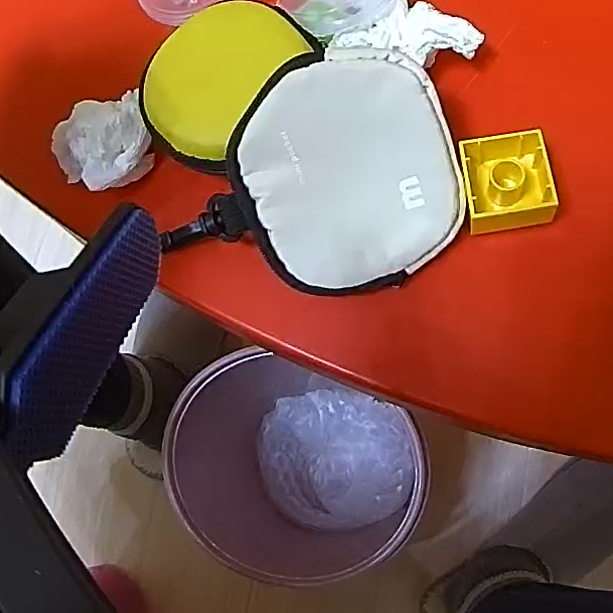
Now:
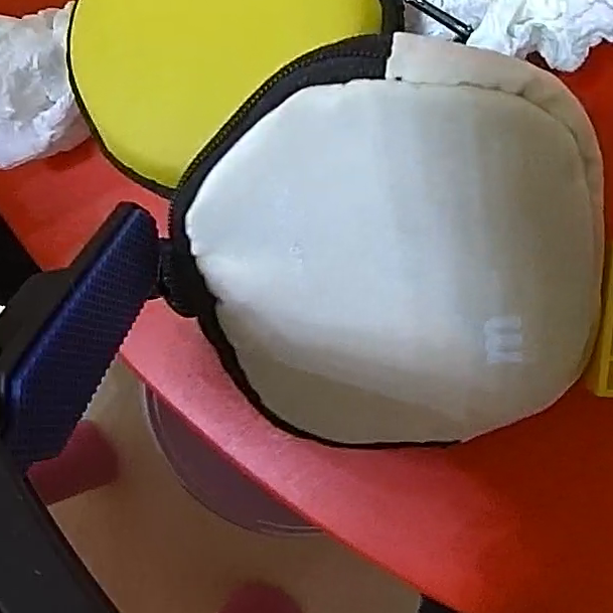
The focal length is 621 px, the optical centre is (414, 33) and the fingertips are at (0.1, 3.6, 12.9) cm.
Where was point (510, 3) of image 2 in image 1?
[381, 43]
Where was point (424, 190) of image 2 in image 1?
[354, 115]
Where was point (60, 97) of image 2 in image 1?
[132, 143]
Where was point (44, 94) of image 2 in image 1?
[121, 143]
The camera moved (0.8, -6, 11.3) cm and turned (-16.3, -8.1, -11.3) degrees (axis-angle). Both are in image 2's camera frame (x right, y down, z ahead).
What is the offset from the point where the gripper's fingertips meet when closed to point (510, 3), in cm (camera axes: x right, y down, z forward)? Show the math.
Match in image 1: (381, 43)
Lens distortion: small
With the camera's turn undone = (381, 43) rotated by (16.3, 8.1, 11.3) degrees = (486, -135)
Parallax in y = -135 - 3 = -138 px
Pixels from centre = -135 - 33 = -168 px
Depth = (focal length · move down - pixels from centre · move ahead) / parallax = (621 · (-6) - (-168) · 11.3) / (-138) = (-3726 - (-1898.4)) / (-138) = -1827.6 / (-138) = 13.2 cm
Right of the camera = (x - centre x) · depth / focal length = (510 - 414) · 13.2 / 621 = 2.0 cm
Down from the camera = (y - centre y) · depth / focal length = (3 - 33) · 13.2 / 621 = -0.6 cm
From the fingertips = (right, down, depth) - fingertips = (2.0, -0.6, 13.2) - (0.1, 3.6, 12.9) = (1.9, -4.2, 0.3) cm
Between the fingers? no
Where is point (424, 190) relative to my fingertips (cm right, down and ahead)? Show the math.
Match in image 1: (354, 115)
Lens distortion: small
With the camera's turn undone = (354, 115) rotated by (16.3, 8.1, 11.3) degrees = (445, -67)
Parallax in y = -67 - 190 = -257 px
Pixels from centre = -67 - 33 = -100 px
Depth = (focal length · move down - pixels from centre · move ahead) / parallax = (621 · (-6) - (-100) · 11.3) / (-257) = (-3726 - (-1130)) / (-257) = -2596 / (-257) = 10.1 cm
Right of the camera = (x - centre x) · depth / focal length = (424 - 414) · 10.1 / 621 = 0.2 cm
Down from the camera = (y - centre y) · depth / focal length = (190 - 33) · 10.1 / 621 = 2.6 cm
From the fingertips = (right, down, depth) - fingertips = (0.2, 2.6, 10.1) - (0.1, 3.6, 12.9) = (0.1, -1.0, -2.8) cm
Between the fingers? maybe
